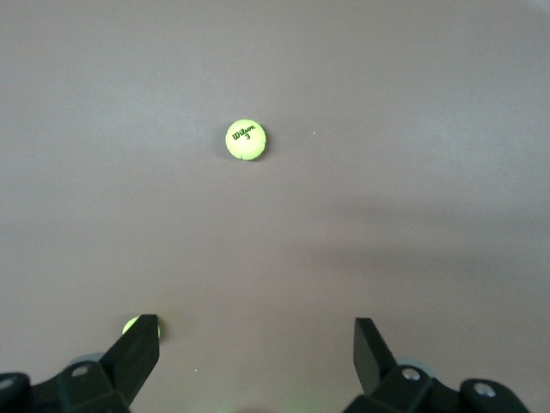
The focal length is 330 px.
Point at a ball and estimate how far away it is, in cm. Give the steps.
Position in the image: (245, 137)
Endpoints: (225, 139), (265, 139)
Size in pixels = 265 - 225 = 40 px
Actual size ~ 6.8 cm
Depth = focal length * actual size / size in pixels = 330 * 6.8 / 40 = 56.1 cm
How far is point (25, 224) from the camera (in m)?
0.635
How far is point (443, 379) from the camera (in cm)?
67.9
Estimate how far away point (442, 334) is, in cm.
66.4
